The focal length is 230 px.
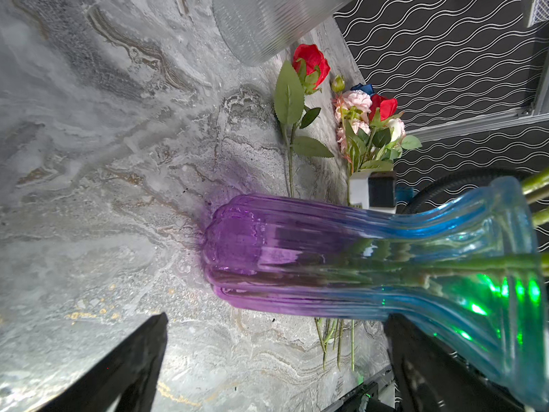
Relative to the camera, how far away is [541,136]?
65.1cm

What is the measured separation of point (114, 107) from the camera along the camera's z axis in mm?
173

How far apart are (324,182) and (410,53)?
0.457 meters

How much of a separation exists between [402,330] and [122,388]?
93 mm

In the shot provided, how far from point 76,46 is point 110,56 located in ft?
0.065

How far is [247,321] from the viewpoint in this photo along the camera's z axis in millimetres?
270

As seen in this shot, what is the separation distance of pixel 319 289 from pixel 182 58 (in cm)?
22.8

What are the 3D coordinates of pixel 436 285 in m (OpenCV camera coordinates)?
(0.096, 0.044, 0.138)

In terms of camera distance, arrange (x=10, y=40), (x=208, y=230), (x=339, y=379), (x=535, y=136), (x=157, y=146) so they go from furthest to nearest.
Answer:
(x=535, y=136) > (x=339, y=379) > (x=208, y=230) > (x=157, y=146) > (x=10, y=40)

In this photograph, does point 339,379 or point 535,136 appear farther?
point 535,136

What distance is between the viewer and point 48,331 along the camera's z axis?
14.7cm

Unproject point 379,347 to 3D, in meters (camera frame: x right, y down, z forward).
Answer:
(0.279, 0.349, 0.629)

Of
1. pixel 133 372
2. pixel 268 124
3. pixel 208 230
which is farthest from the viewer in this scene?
pixel 268 124

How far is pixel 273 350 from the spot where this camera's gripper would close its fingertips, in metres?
0.244

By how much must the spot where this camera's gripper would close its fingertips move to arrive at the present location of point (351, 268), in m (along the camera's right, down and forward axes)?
(0.054, -0.005, 0.070)

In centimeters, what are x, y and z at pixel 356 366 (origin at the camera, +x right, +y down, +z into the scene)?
(17.5, 31.7, 50.6)

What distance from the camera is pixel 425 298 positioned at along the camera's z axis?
142mm

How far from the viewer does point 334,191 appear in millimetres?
456

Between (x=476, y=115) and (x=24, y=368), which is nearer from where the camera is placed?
(x=24, y=368)

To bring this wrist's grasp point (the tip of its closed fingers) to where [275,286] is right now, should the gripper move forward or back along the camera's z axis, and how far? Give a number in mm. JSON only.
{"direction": "forward", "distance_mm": 88}

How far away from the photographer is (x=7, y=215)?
133 mm

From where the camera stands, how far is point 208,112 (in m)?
0.237

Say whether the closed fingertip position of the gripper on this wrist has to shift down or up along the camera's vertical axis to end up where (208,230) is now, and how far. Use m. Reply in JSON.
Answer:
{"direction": "up", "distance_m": 0.024}

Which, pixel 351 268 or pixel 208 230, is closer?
pixel 351 268

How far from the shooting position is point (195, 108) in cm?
22.4

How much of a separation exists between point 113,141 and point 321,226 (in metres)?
0.168

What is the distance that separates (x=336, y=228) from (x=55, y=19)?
23.3 centimetres
